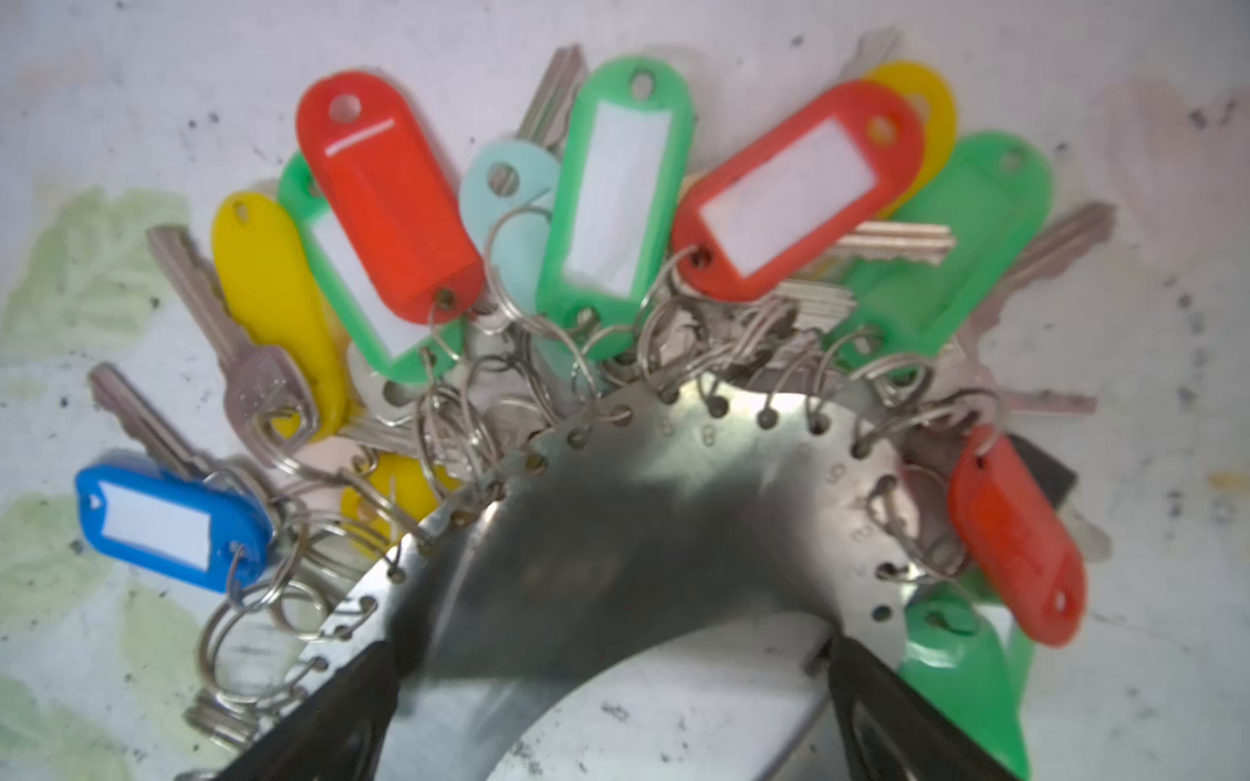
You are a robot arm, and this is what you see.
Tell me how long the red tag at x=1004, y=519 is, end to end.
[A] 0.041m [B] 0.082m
[A] 0.041m

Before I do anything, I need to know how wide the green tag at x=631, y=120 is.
0.022m

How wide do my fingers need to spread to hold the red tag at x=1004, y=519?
0.017m

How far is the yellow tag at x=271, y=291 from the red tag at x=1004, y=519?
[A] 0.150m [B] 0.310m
[A] 0.150m

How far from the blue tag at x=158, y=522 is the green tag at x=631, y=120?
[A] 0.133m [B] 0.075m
[A] 0.133m

